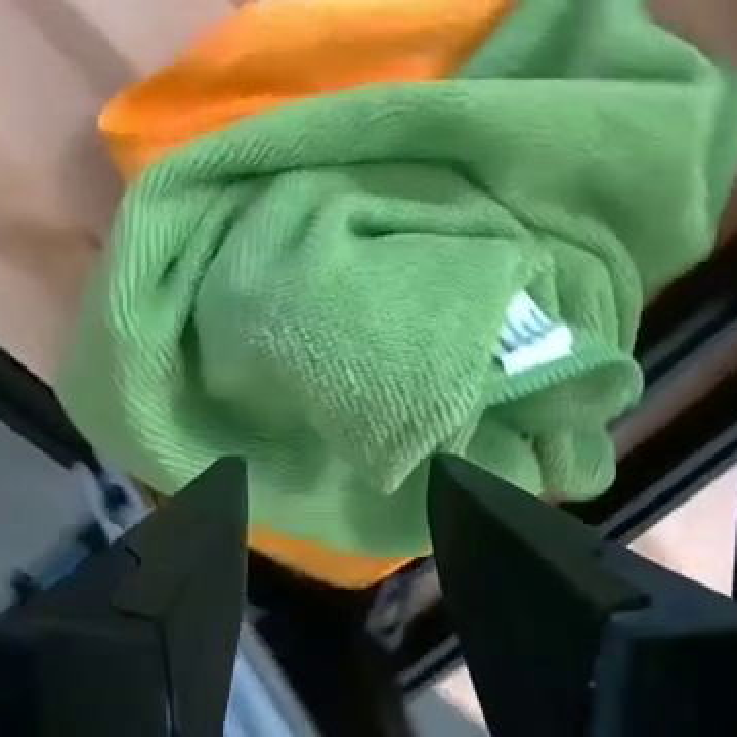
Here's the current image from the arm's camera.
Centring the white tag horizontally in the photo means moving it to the left.
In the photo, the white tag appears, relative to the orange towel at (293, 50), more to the right.
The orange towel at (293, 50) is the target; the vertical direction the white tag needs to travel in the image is up.
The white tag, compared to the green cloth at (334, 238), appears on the right side in the image.
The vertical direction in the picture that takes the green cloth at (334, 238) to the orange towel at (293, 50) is up.
